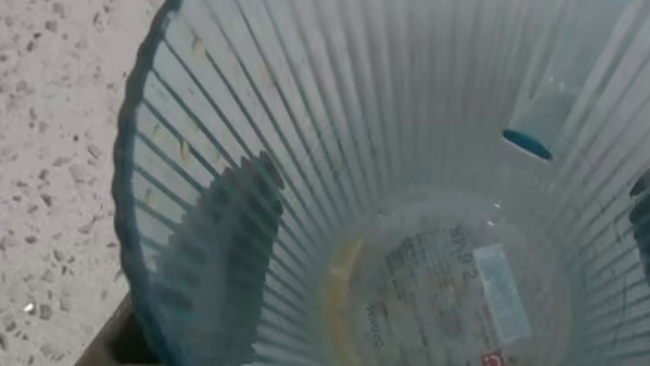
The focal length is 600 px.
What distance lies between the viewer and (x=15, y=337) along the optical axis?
174 mm

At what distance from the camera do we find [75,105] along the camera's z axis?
0.198m

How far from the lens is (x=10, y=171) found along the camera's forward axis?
0.191 m

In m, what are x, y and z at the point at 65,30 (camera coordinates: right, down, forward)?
(-0.083, -0.049, 0.207)

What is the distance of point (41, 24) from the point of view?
20.8 cm

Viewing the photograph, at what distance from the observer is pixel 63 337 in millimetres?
174

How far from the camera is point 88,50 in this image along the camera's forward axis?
0.205 metres

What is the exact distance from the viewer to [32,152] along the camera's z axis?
19.2 centimetres

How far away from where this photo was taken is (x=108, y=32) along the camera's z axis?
20.7 cm

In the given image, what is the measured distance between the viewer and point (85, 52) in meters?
0.205
